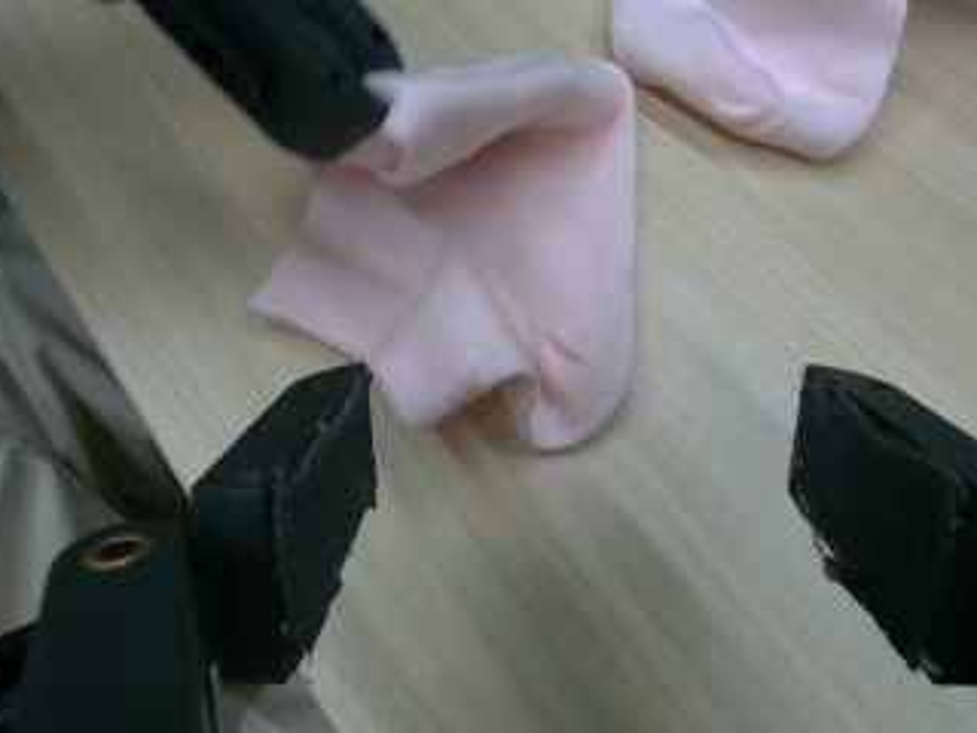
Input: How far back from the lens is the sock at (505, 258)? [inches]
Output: 6.2in
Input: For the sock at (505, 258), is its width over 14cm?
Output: Nope
